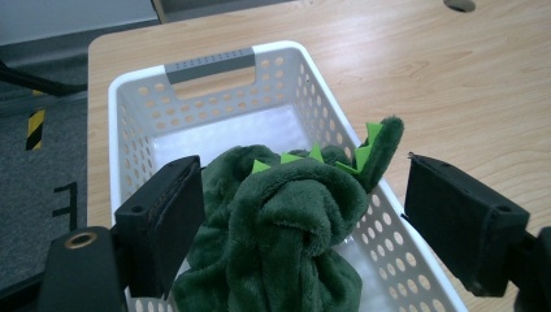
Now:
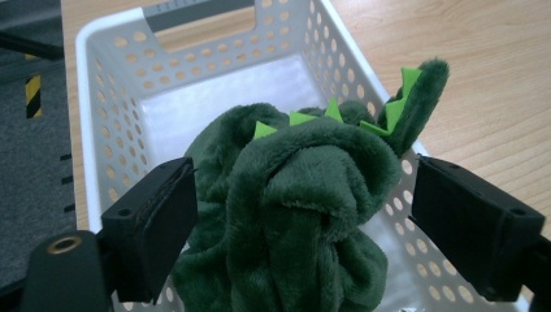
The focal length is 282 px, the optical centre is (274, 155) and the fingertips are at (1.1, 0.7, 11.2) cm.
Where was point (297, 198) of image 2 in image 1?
[284, 218]
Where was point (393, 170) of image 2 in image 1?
[361, 201]
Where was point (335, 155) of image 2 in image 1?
[315, 187]
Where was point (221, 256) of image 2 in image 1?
[220, 271]
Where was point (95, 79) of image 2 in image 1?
[121, 121]
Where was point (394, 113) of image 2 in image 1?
[362, 156]
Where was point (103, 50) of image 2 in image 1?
[128, 97]
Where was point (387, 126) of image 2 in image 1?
[357, 166]
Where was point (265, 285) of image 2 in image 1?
[257, 291]
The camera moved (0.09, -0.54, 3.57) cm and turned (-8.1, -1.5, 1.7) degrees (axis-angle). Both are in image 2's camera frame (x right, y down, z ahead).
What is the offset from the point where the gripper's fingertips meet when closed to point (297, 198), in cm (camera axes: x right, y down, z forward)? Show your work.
Same point in image 1: (284, 218)
Lens distortion: small
With the camera's turn undone = (284, 218) rotated by (8.1, 1.5, -1.7) degrees = (292, 177)
Shift in y = 177 - 198 = -21 px
Pixels from centre = 177 - 155 = 22 px
Depth = (focal length * move down - pixels from centre * move ahead) / shift = (282 * (-0.54) - 22 * 3.57) / (-21) = (-152.28 - 78.54) / (-21) = -230.82 / (-21) = 11.0 cm
Right of the camera = (x - centre x) * depth / focal length = (297 - 274) * 11.0 / 282 = 0.9 cm
Down from the camera = (y - centre y) * depth / focal length = (198 - 155) * 11.0 / 282 = 1.7 cm
Offset = (right, down, depth) - fingertips = (0.9, 1.7, 11.0) - (1.1, 0.7, 11.2) = (-0.2, 1.0, -0.2) cm
Would the fingertips close on that exact spot? yes
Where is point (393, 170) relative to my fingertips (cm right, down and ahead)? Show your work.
Same point in image 1: (361, 201)
Lens distortion: small
With the camera's turn undone = (361, 201) rotated by (8.1, 1.5, -1.7) degrees = (369, 158)
Shift in x = 369 - 393 = -24 px
Pixels from centre = 369 - 274 = 95 px
Depth = (focal length * move right - pixels from centre * move ahead) / shift = (282 * 0.09 - 95 * 3.57) / (-24) = (25.38 - 339.15) / (-24) = -313.77 / (-24) = 13.1 cm
Right of the camera = (x - centre x) * depth / focal length = (393 - 274) * 13.1 / 282 = 5.5 cm
Down from the camera = (y - centre y) * depth / focal length = (170 - 155) * 13.1 / 282 = 0.7 cm
Offset = (right, down, depth) - fingertips = (5.5, 0.7, 13.1) - (1.1, 0.7, 11.2) = (4.4, 0.0, 1.9) cm
Would the fingertips close on that exact spot? no
